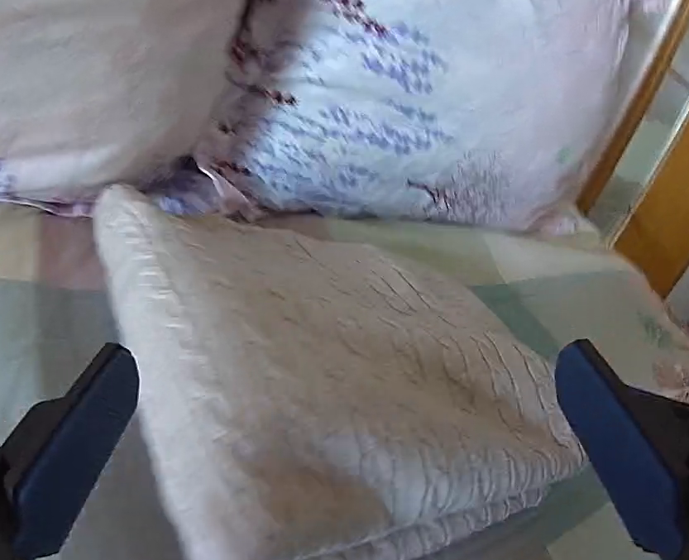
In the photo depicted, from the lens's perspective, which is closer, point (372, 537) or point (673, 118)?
point (372, 537)

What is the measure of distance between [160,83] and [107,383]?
244 millimetres

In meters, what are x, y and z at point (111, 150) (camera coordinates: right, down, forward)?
(-0.149, -0.078, 0.290)

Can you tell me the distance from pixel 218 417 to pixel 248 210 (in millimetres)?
250

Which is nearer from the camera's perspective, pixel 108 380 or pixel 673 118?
pixel 108 380

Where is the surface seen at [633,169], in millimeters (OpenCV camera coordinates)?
(1027, -359, 1558)

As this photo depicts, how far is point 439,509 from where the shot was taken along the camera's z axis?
20.6cm

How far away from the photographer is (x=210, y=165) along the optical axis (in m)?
0.37

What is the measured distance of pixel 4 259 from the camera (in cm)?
26.2

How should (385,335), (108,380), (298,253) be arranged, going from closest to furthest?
(108,380) → (385,335) → (298,253)

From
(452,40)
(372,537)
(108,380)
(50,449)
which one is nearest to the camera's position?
(50,449)

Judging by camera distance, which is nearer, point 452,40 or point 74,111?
point 74,111

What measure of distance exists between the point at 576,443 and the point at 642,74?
27.96 inches

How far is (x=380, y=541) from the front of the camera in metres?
0.20

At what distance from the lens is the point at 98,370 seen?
0.10 m

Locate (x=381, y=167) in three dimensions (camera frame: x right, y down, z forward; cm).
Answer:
(3.2, -9.5, 42.2)

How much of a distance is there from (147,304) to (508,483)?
18.9 centimetres

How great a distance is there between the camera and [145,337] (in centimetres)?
20.9

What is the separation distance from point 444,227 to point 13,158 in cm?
38.7

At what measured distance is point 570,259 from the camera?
0.56 meters

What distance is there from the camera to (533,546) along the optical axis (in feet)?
0.81

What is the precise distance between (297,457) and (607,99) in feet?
1.63

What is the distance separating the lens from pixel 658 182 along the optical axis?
1.59 meters
